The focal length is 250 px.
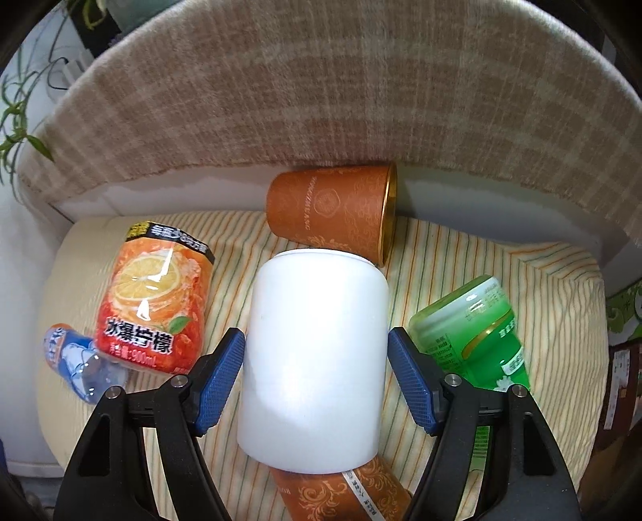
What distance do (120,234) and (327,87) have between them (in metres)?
0.280

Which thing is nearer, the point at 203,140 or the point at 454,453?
the point at 454,453

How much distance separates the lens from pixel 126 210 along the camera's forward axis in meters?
0.249

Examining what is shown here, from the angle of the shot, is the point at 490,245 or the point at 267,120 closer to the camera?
the point at 267,120

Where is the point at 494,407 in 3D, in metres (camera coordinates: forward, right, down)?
(0.057, 0.060, 0.047)

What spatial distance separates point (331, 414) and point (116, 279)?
0.165 m

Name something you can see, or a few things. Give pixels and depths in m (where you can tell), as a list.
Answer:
- orange lemon-drink bottle (154, 304): 0.132 m
- white cup (317, 364): 0.082 m
- orange patterned cup (345, 495)
- blue water bottle (76, 366)
- green bottle (473, 332): 0.095 m

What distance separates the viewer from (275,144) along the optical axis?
152 millimetres

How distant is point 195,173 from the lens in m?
0.190

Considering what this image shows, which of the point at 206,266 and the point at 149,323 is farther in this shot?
the point at 206,266

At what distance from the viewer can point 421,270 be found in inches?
6.47

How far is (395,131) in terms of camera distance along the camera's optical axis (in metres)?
0.128

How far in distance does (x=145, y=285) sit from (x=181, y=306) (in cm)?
3.0

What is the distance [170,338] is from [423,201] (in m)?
0.205

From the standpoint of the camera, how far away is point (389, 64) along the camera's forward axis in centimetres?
8.9

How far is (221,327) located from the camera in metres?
0.169

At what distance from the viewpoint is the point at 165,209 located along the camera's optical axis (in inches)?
9.20

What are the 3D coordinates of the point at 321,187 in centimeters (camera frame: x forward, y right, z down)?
(14.0, 0.3, -4.7)
